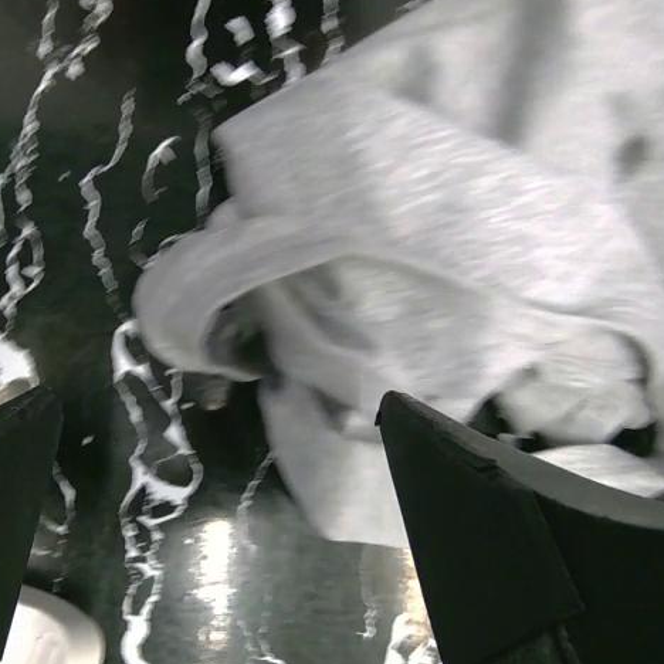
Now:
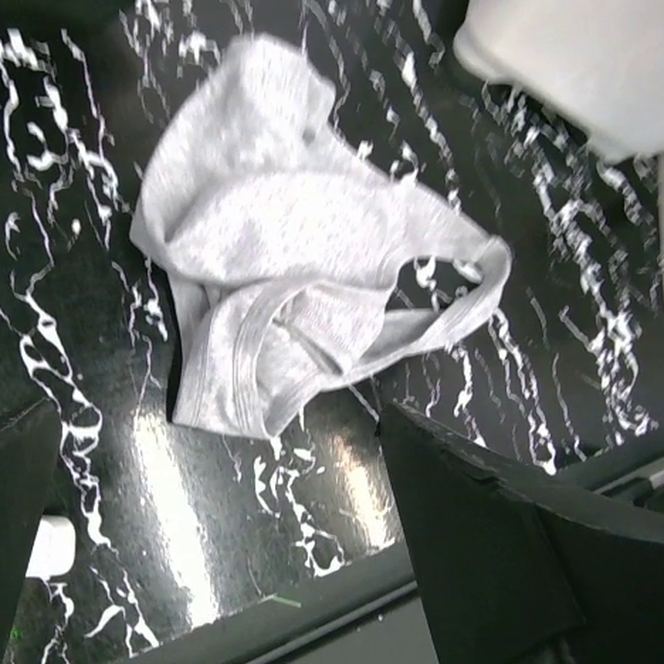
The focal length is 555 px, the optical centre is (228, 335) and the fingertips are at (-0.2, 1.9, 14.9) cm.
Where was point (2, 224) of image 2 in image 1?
[148, 149]
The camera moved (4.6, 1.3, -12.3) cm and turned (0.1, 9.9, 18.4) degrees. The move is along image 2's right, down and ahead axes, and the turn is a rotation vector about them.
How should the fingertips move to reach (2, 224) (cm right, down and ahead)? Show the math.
Match in image 1: (148, 149)
Lens distortion: small
Without the rotation = (148, 149) rotated by (-0.1, -9.9, -18.4) degrees = (-10, 193)
Disparity in y = 193 - 224 = -31 px
Pixels from centre = 193 - 335 = -142 px
Depth = (focal length × move down - pixels from centre × move ahead) / disparity = (555 × 1.3 - (-142) × (-12.3)) / (-31) = (721.5 - 1746.6) / (-31) = -1025.1 / (-31) = 33.1 cm
Right of the camera ≈ -13.7 cm
Down from the camera ≈ -6.7 cm
From the fingertips = (right, down, depth) - fingertips = (-13.7, -6.7, 33.1) - (-0.2, 1.9, 14.9) = (-13.5, -8.6, 18.2) cm
Would closing now pinch that exact spot? no
